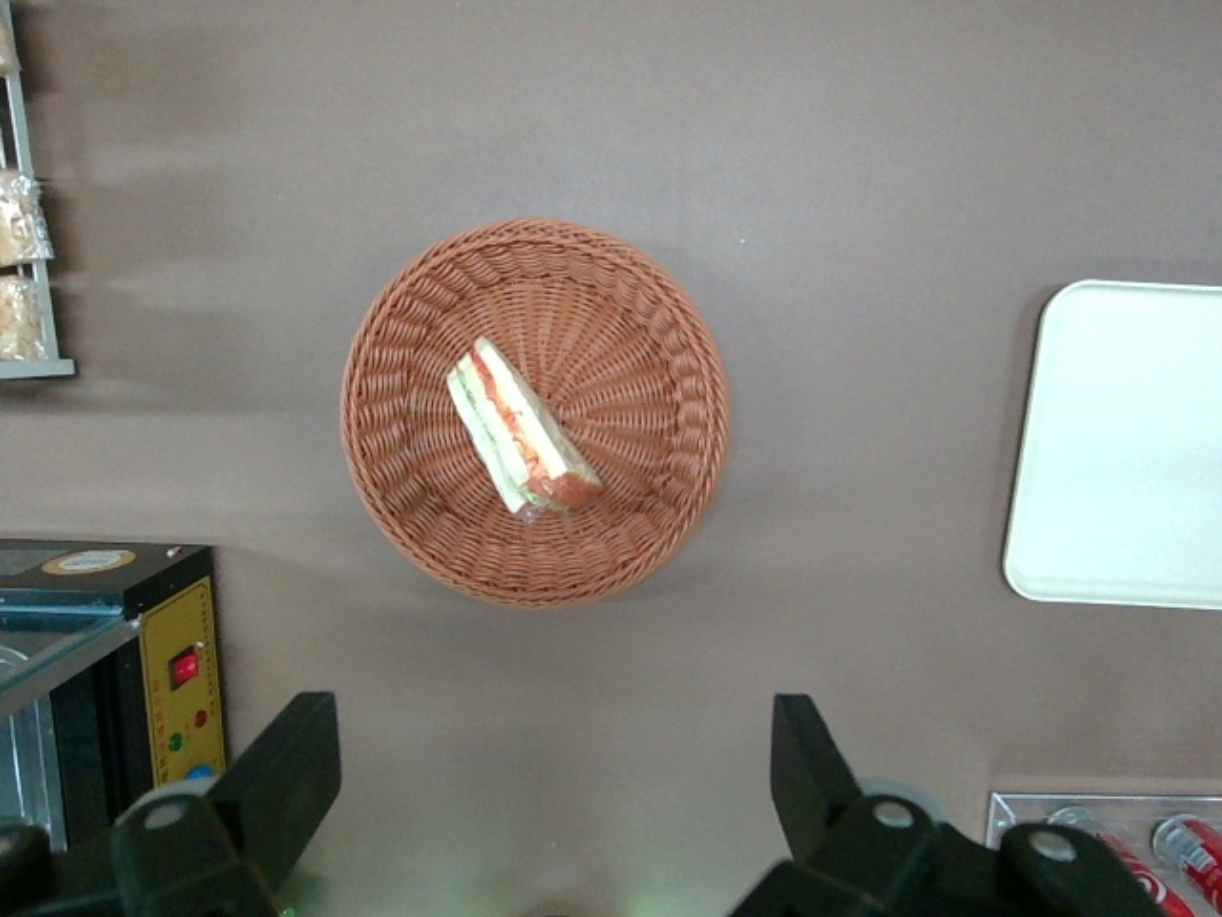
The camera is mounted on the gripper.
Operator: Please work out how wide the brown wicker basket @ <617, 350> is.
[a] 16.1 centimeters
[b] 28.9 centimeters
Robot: [b] 28.9 centimeters
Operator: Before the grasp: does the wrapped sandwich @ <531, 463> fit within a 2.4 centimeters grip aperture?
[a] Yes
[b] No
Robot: [b] No
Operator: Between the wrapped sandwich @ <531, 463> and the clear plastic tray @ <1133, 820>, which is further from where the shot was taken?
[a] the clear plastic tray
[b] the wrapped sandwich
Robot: [a] the clear plastic tray
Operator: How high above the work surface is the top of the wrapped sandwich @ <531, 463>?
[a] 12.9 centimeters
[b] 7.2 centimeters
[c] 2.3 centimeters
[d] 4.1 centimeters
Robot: [a] 12.9 centimeters
